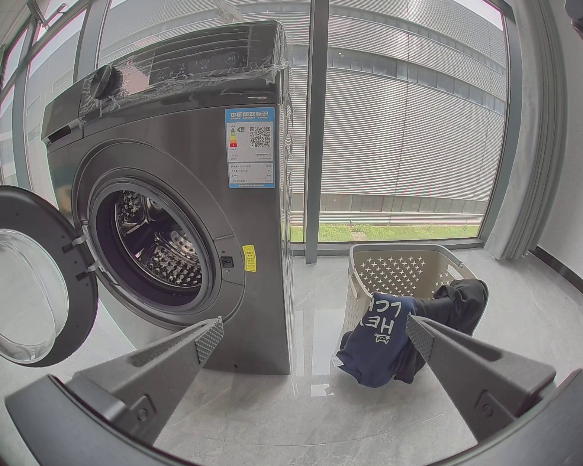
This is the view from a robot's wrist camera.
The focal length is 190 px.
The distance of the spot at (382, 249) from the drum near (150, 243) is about 724 mm.
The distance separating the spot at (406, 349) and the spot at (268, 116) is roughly 579 mm.
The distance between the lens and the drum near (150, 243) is 490 mm.
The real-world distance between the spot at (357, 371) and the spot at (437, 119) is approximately 1348 mm.
